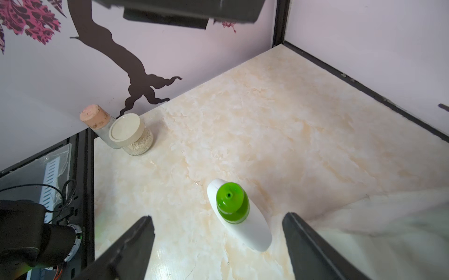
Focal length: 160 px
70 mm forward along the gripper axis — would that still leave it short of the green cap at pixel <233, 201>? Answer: No
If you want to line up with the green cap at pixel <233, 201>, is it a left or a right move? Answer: Right
